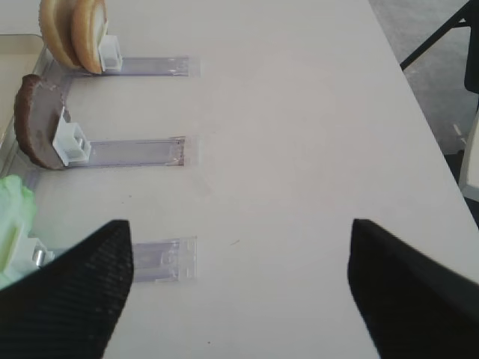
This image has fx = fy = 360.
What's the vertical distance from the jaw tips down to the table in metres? 0.199
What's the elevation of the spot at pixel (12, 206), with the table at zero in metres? 0.062
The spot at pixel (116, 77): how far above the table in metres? 0.000
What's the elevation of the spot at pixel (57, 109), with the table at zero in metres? 0.053
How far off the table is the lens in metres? 0.311
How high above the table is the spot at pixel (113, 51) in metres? 0.028
